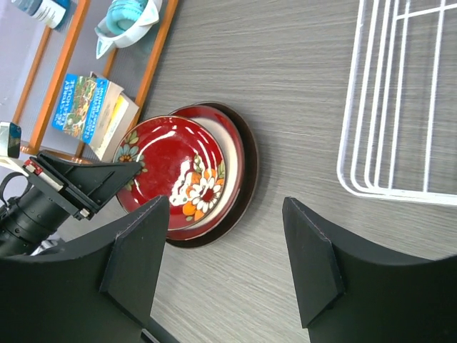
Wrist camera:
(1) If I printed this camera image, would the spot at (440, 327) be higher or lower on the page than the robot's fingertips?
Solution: lower
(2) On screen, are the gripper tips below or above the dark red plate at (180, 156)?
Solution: below
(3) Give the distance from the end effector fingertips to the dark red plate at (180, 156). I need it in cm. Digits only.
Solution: 25.9
